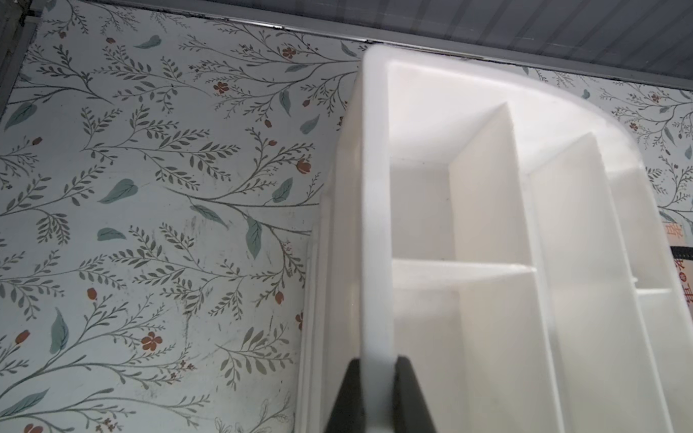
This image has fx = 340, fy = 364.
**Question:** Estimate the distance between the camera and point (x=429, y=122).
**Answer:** Approx. 166 millimeters

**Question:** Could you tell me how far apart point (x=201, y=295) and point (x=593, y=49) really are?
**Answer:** Approx. 670 millimeters

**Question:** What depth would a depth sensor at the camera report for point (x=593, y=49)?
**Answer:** Approx. 521 millimeters

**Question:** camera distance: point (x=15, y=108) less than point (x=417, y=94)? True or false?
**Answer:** False

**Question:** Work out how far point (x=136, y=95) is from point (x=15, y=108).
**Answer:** Approx. 101 millimeters

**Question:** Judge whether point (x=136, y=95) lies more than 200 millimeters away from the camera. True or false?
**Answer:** True

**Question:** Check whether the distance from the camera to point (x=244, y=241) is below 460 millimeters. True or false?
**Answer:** True

